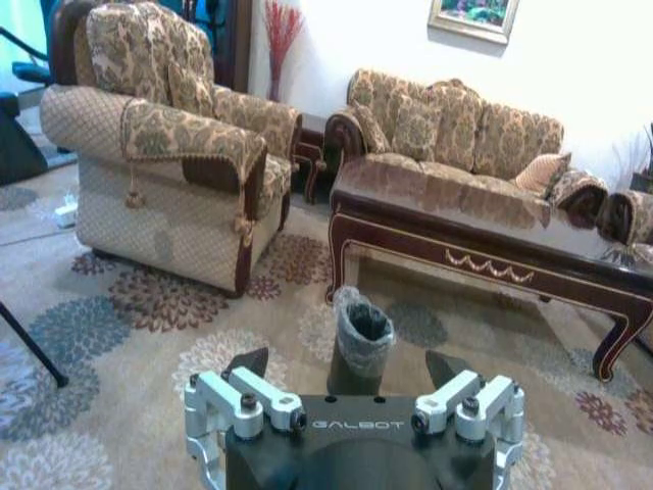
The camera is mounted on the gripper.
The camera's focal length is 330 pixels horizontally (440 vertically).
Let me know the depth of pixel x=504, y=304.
roughly 2295 millimetres
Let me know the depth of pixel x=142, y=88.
roughly 1622 millimetres
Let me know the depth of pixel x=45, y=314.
roughly 1426 millimetres
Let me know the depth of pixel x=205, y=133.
roughly 1425 millimetres
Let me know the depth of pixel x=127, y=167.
roughly 1606 millimetres
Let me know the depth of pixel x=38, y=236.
roughly 1865 millimetres
